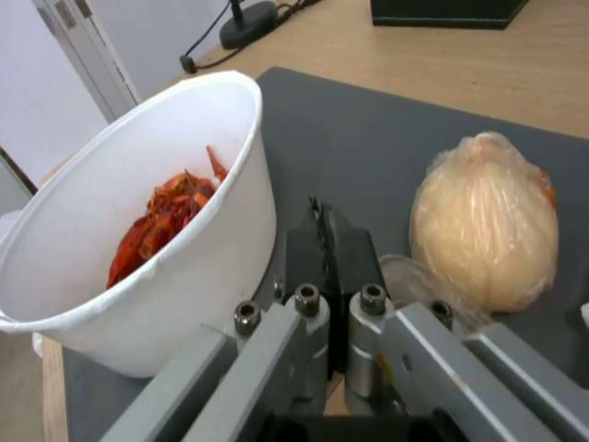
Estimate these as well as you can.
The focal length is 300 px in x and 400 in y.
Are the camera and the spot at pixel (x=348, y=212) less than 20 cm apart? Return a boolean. False
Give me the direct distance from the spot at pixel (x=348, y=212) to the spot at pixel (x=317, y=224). 14.5 cm.
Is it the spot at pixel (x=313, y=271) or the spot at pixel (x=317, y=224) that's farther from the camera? The spot at pixel (x=317, y=224).
